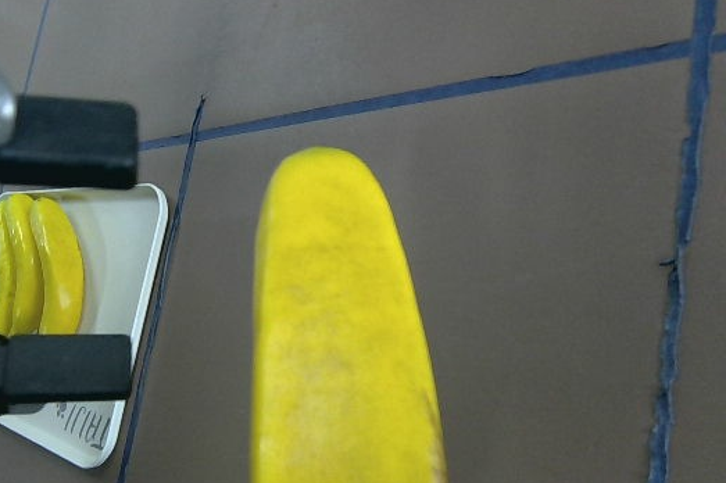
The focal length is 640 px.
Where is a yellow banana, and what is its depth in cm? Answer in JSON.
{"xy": [52, 228], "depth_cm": 67.5}
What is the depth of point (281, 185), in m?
0.14
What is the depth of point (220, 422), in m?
0.49
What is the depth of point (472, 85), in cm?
40.1
